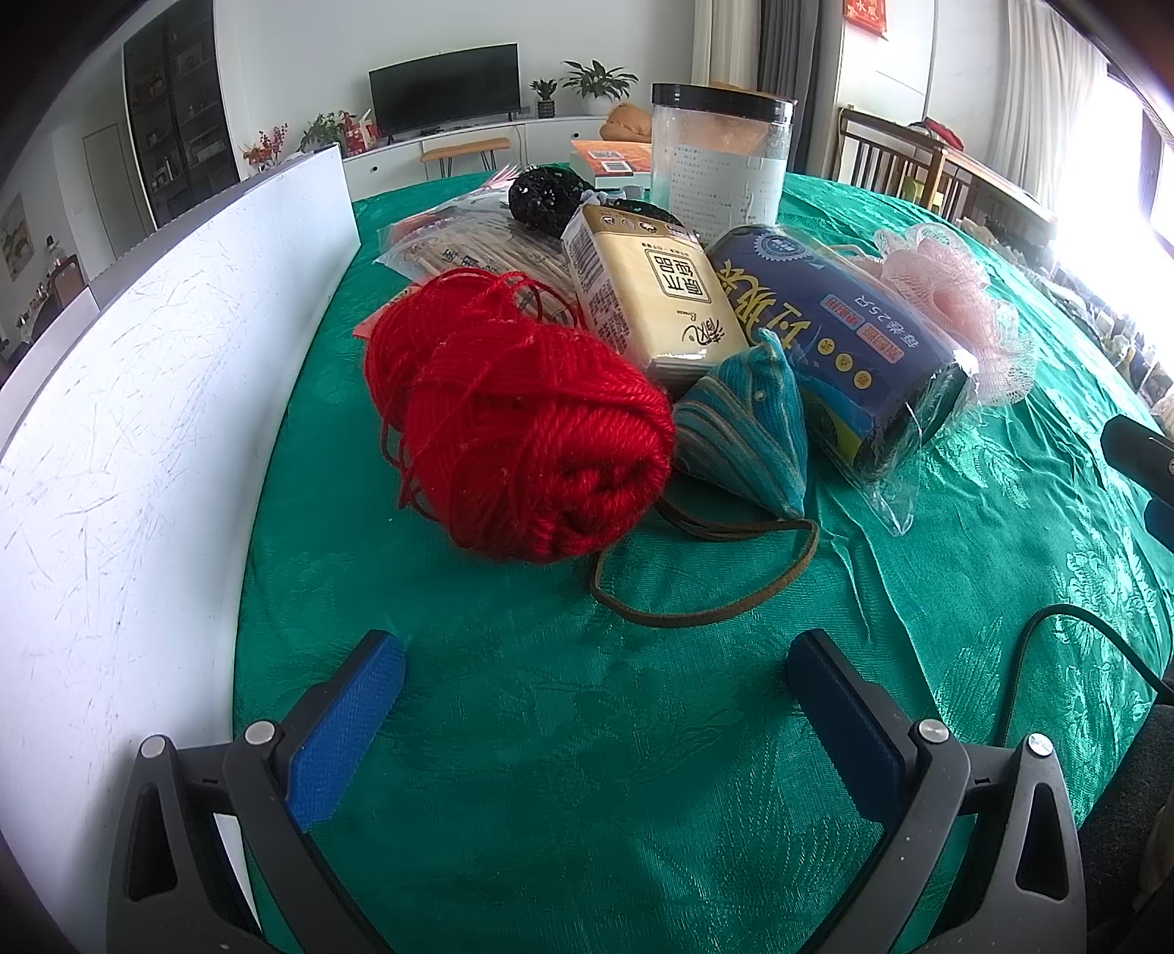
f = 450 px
Quick one: is the red yarn ball at (536, 442) under 3 inches wide? Answer yes or no. Answer: yes
